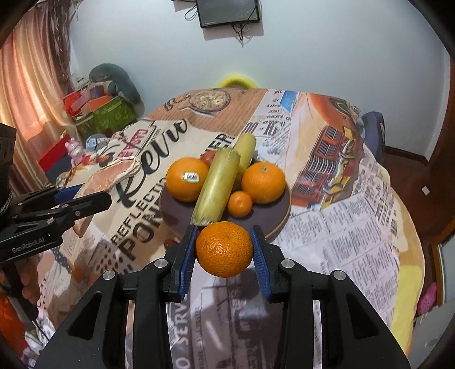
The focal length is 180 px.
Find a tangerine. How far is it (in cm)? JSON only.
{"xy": [223, 243], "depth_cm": 9.8}
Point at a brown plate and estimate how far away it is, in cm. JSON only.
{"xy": [272, 215], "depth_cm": 22.5}
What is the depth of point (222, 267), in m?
0.094
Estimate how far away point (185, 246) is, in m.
0.093
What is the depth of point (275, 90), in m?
0.502
